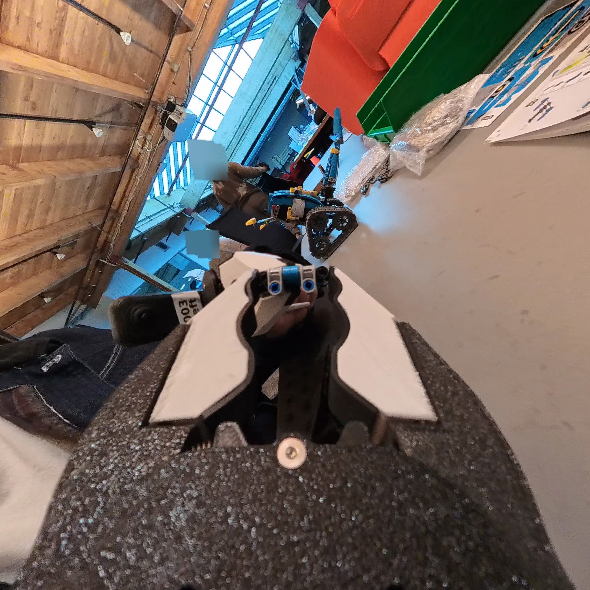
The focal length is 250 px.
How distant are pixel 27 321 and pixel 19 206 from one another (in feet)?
8.82

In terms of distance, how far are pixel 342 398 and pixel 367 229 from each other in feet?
1.31

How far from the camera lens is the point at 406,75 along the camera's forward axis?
1.298ft

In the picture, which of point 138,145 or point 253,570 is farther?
point 138,145

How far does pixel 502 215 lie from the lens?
0.696 feet

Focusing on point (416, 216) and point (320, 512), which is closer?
point (320, 512)

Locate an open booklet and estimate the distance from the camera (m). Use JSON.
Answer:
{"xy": [543, 112], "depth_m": 0.229}

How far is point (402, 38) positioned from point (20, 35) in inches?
146.96

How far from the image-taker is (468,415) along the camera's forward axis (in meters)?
0.06

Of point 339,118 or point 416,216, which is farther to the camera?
point 339,118

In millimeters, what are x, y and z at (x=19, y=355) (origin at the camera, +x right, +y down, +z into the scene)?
(-318, 70, 285)

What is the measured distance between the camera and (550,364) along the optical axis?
132 millimetres

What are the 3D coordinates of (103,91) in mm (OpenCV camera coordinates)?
(-2394, -2540, 3088)

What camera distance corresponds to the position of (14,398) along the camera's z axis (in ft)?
0.82

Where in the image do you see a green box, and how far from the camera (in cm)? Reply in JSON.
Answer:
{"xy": [430, 80], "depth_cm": 40.3}

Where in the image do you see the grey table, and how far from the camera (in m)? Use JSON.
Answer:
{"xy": [447, 287], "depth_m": 0.217}

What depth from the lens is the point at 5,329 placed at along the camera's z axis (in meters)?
4.36

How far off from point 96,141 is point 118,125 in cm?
44.8

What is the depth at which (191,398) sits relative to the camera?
0.07 metres

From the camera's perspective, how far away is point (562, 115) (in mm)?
204
